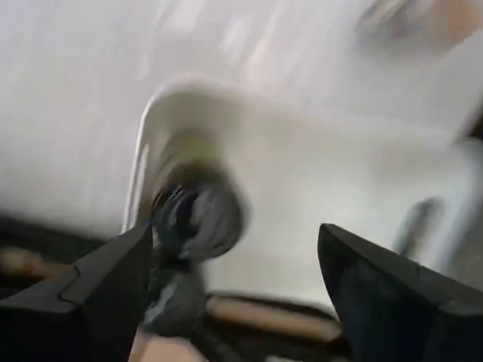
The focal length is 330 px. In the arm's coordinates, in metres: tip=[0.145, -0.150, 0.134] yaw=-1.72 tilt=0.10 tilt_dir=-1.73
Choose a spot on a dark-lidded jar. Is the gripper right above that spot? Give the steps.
Dark-lidded jar: pixel (197, 217)
Where the gripper would land: (203, 142)
Offset right in the picture ~ -0.008 m
Offset up in the picture ~ -0.032 m
Picture right, in the arm's axes = (cos(yaw), sin(yaw)) = (cos(-1.72), sin(-1.72)) = (-0.149, -0.989)
Picture up, in the arm's axes = (-sin(yaw), cos(yaw)) = (0.989, -0.149)
Move = offset right * picture right + offset up * picture up = -0.008 * (-0.149, -0.989) + (-0.032) * (0.989, -0.149) = (-0.030, 0.013) m
Target = tip + move = (0.145, -0.150) + (-0.030, 0.013) = (0.115, -0.137) m
Distance to move = sqrt((-0.030)**2 + 0.013**2) = 0.033 m
Lined up (within 0.02 m)? 0.033 >= 0.02, so no
